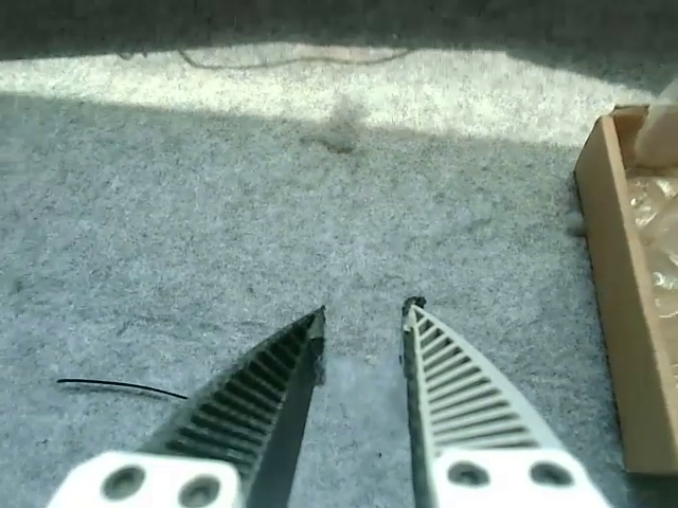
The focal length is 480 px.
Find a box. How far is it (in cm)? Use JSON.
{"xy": [617, 287], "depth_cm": 20.6}
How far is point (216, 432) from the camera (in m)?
0.089
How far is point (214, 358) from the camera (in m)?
0.233
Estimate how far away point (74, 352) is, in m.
0.241
